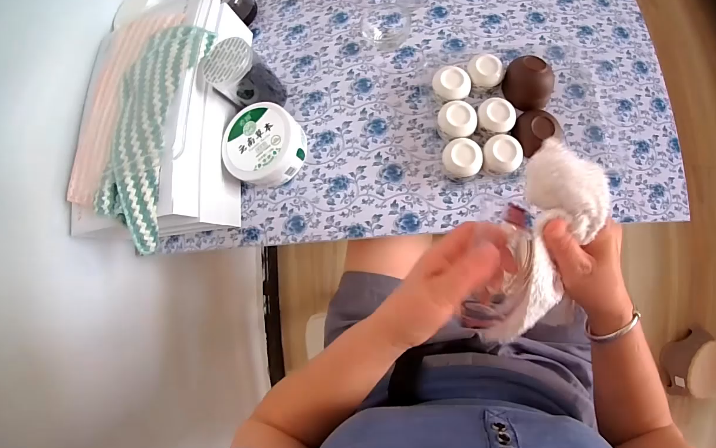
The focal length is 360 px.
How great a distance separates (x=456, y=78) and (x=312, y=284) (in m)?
0.788

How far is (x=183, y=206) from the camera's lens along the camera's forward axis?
33.9 centimetres

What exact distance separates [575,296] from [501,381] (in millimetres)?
142

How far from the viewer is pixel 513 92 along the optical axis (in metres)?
0.379

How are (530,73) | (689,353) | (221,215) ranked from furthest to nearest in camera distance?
(689,353)
(221,215)
(530,73)

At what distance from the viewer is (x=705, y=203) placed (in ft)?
2.981

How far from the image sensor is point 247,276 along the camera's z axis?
36.26 inches

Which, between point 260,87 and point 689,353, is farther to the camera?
point 689,353

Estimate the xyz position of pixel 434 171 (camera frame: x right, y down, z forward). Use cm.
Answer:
(8.7, -6.1, 40.9)

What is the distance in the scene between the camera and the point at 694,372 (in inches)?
26.36

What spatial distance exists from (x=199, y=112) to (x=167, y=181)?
3.59 inches

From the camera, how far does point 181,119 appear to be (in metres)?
0.323

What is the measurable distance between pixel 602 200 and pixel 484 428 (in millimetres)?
179

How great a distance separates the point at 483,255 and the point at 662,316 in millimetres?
1180

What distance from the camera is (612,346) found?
9.19 inches

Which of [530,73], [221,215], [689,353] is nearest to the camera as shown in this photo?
[530,73]

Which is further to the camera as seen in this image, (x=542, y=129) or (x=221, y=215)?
(x=221, y=215)

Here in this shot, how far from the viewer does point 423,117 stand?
41.6 cm

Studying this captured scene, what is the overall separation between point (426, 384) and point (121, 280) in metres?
0.508

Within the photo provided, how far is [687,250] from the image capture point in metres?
0.886

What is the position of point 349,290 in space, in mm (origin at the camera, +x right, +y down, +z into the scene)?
(-11, 85, 457)

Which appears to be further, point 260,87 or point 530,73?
point 260,87

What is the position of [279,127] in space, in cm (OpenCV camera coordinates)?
(-9.1, -10.9, 39.5)
